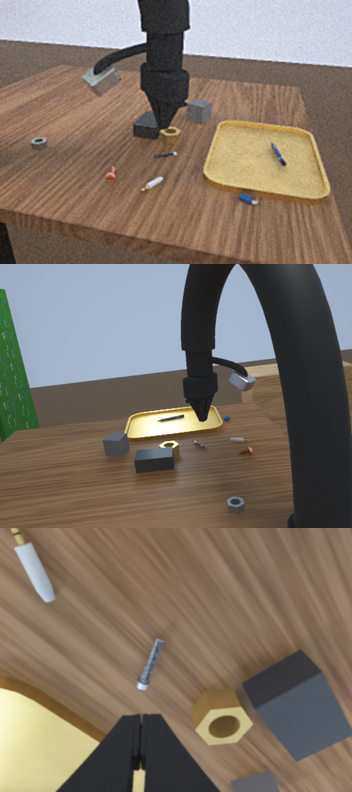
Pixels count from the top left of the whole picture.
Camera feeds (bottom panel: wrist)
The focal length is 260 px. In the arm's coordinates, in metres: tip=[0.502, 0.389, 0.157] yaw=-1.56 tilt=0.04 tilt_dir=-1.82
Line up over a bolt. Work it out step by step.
Bolt: pixel (149, 664)
Where the gripper would land: (143, 647)
Offset right in the picture ≈ 0.004 m
Offset up in the picture ≈ -0.010 m
Picture right, in the arm's axes = (cos(yaw), sin(yaw)) = (cos(-1.56), sin(-1.56)) = (0.011, -1.000)
Picture up, in the arm's axes = (-sin(yaw), cos(yaw)) = (1.000, 0.011)
Move = offset right * picture right + offset up * picture up = 0.004 * (0.011, -1.000) + (-0.010) * (1.000, 0.011) = (-0.010, -0.004) m
Goal = tip + move = (0.502, 0.389) + (-0.010, -0.004) = (0.492, 0.385) m
Distance to move = sqrt((-0.010)^2 + (-0.004)^2) = 0.011 m
Lined up before moving (within 0.02 m)? 0.011 < 0.02, so yes
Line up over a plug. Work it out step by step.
Plug: pixel (31, 563)
Where the gripper would land: (143, 647)
Offset right in the picture ≈ -0.054 m
Offset up in the picture ≈ 0.061 m
Picture right, in the arm's axes = (cos(yaw), sin(yaw)) = (cos(-1.56), sin(-1.56)) = (0.011, -1.000)
Picture up, in the arm's axes = (-sin(yaw), cos(yaw)) = (1.000, 0.011)
Move = offset right * picture right + offset up * picture up = -0.054 * (0.011, -1.000) + 0.061 * (1.000, 0.011) = (0.060, 0.055) m
Goal = tip + move = (0.502, 0.389) + (0.060, 0.055) = (0.562, 0.444) m
Distance to move = sqrt(0.060^2 + 0.055^2) = 0.081 m
Lined up before moving (within 0.02 m)? 0.081 >= 0.02, so no
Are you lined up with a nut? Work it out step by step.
Nut: pixel (224, 724)
Where the gripper would land: (143, 647)
Offset right in the picture ≈ 0.062 m
Offset up in the picture ≈ -0.073 m
Picture right, in the arm's axes = (cos(yaw), sin(yaw)) = (cos(-1.56), sin(-1.56)) = (0.011, -1.000)
Picture up, in the arm's axes = (-sin(yaw), cos(yaw)) = (1.000, 0.011)
Move = offset right * picture right + offset up * picture up = 0.062 * (0.011, -1.000) + (-0.073) * (1.000, 0.011) = (-0.072, -0.063) m
Goal = tip + move = (0.502, 0.389) + (-0.072, -0.063) = (0.430, 0.326) m
Distance to move = sqrt((-0.072)^2 + (-0.063)^2) = 0.096 m
Lined up (within 0.02 m)? 0.096 >= 0.02, so no
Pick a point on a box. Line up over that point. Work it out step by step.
Box: pixel (299, 706)
Where the gripper would land: (143, 647)
Offset right in the picture ≈ 0.106 m
Offset up in the picture ≈ -0.036 m
Picture right, in the arm's axes = (cos(yaw), sin(yaw)) = (cos(-1.56), sin(-1.56)) = (0.011, -1.000)
Picture up, in the arm's axes = (-sin(yaw), cos(yaw)) = (1.000, 0.011)
Move = offset right * picture right + offset up * picture up = 0.106 * (0.011, -1.000) + (-0.036) * (1.000, 0.011) = (-0.035, -0.106) m
Goal = tip + move = (0.502, 0.389) + (-0.035, -0.106) = (0.467, 0.283) m
Distance to move = sqrt((-0.035)^2 + (-0.106)^2) = 0.112 m
Lined up before moving (within 0.02 m)? 0.112 >= 0.02, so no
